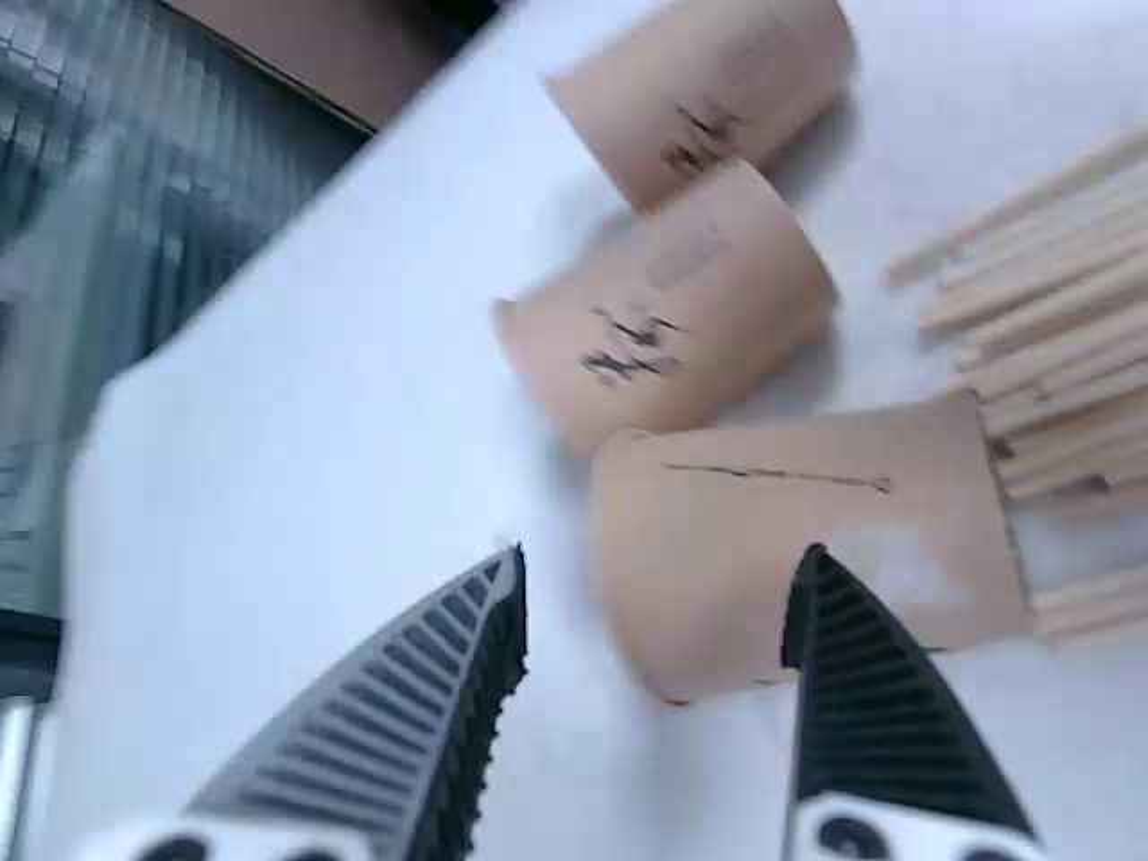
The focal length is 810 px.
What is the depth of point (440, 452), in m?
0.36
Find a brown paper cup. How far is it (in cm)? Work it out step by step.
Location: (659, 327)
Endpoints: (539, 399), (804, 238)
Span in the image = √((804 − 539)² + (399 − 238)²) = 310 px
True span ≈ 8.1 cm
Distance from the camera = focal length × true span ÷ span in the image = 810 × 8.1 ÷ 310 = 21.2 cm
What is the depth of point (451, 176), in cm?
42.8
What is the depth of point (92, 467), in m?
0.63
